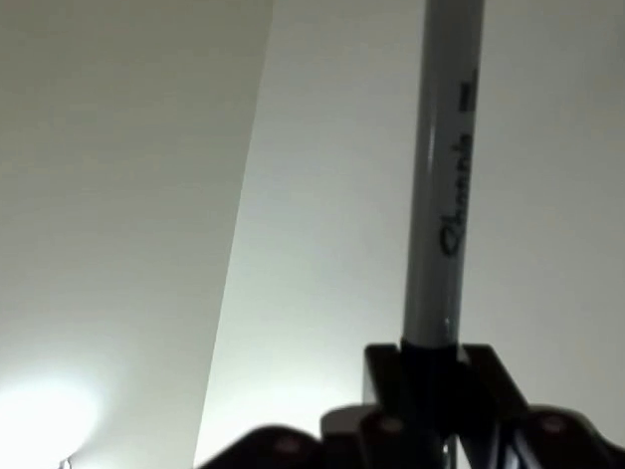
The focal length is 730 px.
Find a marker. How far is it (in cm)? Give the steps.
Pixel: (444, 159)
Opposite edges: (416, 147), (471, 151)
Apparent size = sqrt((471 - 416)^2 + (151 - 147)^2) = 55 px
True size ≈ 1.1 cm
Depth = focal length * true size / apparent size = 730 * 1.1 / 55 = 14.6 cm
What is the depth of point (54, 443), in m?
1.62
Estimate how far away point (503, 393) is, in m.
0.14
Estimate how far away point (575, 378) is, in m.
1.21
